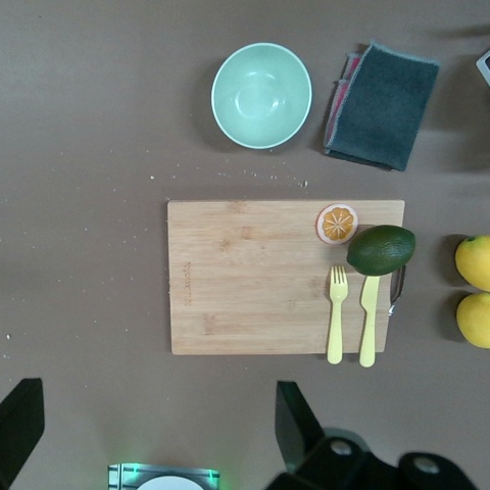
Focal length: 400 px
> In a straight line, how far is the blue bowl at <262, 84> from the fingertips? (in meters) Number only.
0.443
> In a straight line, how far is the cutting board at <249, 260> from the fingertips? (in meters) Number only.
0.416
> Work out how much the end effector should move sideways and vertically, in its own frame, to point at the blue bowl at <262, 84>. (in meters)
right: 0.108 / up: 0.226
